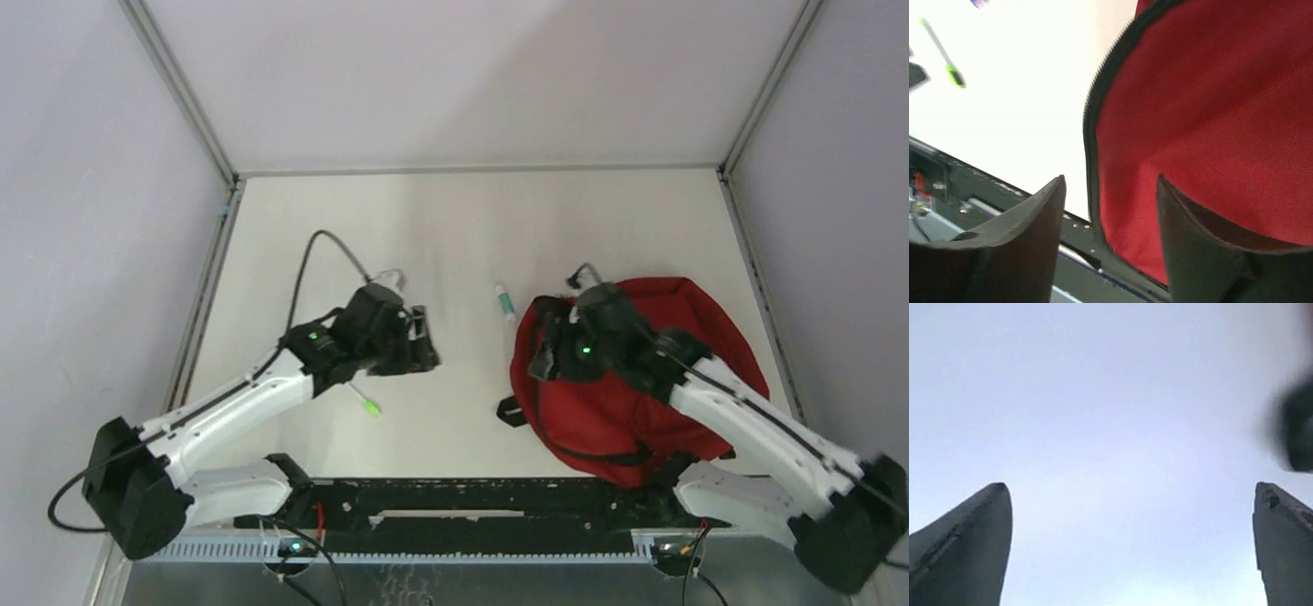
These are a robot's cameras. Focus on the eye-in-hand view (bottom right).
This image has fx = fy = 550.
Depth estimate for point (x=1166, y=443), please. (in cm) The distance from the camera to point (x=1166, y=443) is 27.8 cm.
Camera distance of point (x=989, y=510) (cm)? Point (x=989, y=510) lies at roughly 12.6 cm from the camera.
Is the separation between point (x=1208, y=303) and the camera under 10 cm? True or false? False
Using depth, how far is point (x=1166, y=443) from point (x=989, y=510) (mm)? Between point (x=1166, y=443) and point (x=989, y=510), the distance is 163 mm.
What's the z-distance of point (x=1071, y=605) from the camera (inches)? Looking through the camera, point (x=1071, y=605) is about 11.3 in away.
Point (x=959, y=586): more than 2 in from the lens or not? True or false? True
